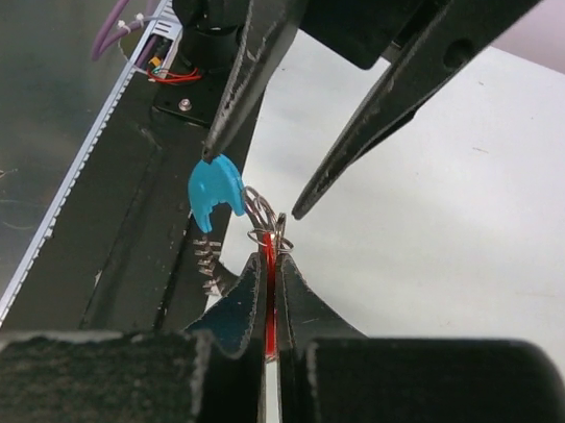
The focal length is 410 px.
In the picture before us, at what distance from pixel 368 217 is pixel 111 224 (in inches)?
10.91

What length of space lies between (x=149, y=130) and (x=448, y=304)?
0.379 meters

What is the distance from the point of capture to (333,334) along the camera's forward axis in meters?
0.076

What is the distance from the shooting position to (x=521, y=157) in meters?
0.593

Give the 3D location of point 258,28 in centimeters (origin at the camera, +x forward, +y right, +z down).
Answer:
(14.4, -0.9, -6.5)

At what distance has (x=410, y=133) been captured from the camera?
1.815ft

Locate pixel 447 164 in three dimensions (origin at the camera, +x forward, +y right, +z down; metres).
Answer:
(0.546, 0.220, -0.063)

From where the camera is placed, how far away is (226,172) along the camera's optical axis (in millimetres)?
212

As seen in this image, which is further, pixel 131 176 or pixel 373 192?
pixel 373 192

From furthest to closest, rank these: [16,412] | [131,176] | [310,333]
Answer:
[131,176]
[310,333]
[16,412]

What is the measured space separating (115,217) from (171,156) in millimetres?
89

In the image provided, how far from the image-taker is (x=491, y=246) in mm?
503

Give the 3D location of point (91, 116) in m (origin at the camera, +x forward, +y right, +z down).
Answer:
(0.431, -0.205, -0.102)

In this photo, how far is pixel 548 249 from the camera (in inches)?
20.72

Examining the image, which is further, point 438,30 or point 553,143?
point 553,143

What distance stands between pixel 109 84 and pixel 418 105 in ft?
1.328

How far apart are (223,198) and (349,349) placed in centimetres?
19.2

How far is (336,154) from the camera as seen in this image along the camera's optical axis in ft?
0.512

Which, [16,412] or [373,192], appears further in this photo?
[373,192]

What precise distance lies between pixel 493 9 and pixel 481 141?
0.511m

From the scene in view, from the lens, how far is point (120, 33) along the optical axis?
485 millimetres

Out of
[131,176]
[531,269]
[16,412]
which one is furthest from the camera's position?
[531,269]

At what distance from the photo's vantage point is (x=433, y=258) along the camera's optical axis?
1.546 ft
